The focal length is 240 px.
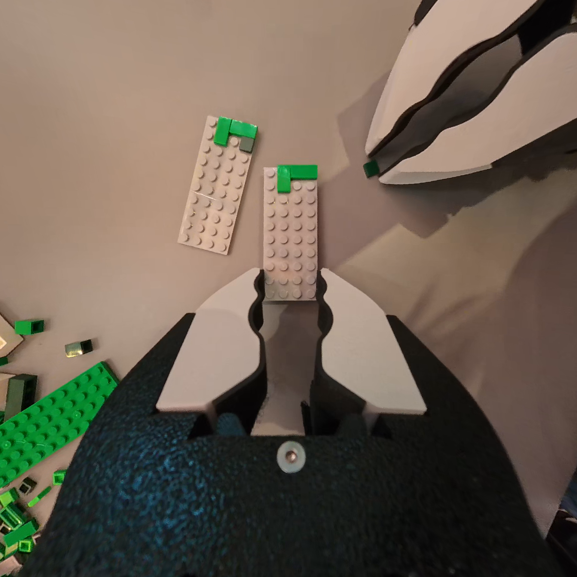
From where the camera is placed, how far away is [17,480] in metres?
0.16

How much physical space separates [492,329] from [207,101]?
23.5cm

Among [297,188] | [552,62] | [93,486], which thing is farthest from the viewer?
[297,188]

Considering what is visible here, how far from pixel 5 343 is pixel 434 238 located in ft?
0.89

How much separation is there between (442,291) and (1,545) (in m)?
0.33

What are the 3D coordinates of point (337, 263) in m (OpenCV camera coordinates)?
(0.032, -0.016, 0.157)

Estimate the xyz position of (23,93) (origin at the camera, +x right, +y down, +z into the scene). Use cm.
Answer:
(-16.4, -12.0, 15.0)

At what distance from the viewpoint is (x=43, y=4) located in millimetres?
148

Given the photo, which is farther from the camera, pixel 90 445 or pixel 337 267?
pixel 337 267

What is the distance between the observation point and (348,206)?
0.510ft

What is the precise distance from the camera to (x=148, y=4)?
0.15m

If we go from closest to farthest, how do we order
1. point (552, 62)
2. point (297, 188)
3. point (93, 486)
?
1. point (93, 486)
2. point (552, 62)
3. point (297, 188)

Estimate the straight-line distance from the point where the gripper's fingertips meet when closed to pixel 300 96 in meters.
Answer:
0.11

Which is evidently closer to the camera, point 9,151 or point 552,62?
point 552,62

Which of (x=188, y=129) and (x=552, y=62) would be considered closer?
(x=552, y=62)

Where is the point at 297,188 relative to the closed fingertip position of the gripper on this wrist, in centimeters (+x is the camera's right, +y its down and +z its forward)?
(0.5, -5.1, 0.2)

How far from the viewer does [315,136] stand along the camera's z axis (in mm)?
154

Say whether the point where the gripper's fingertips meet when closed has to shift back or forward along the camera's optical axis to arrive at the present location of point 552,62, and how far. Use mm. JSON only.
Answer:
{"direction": "back", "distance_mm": 63}

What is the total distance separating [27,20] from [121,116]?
0.08 meters

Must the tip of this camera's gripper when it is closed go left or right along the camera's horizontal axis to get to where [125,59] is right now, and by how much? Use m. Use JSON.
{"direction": "left", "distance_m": 0.101}

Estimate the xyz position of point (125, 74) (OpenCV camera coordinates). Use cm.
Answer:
(-10.1, -13.3, 15.0)

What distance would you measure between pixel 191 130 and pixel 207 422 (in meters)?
0.17

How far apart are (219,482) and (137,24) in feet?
0.78

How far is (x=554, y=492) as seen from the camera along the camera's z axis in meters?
0.16

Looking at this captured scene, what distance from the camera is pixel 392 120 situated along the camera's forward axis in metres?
0.12

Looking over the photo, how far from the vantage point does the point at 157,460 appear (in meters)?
0.05

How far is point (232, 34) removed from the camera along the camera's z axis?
150 mm
